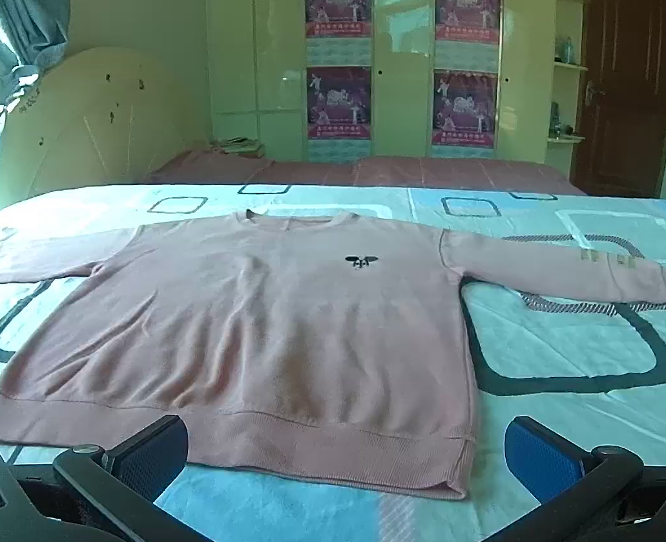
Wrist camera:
Question: Can you measure the spot at pixel x=609, y=214 to the spot at pixel x=345, y=36? Measure in feet. Return JSON.
Answer: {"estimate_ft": 7.1}

Question: What depth does the camera see the spot at pixel x=445, y=132 at? Measure in feet. Return JSON.
Answer: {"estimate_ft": 9.0}

Question: Camera distance of the spot at pixel x=310, y=130? Measure in feet. Return JSON.
Answer: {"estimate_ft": 9.2}

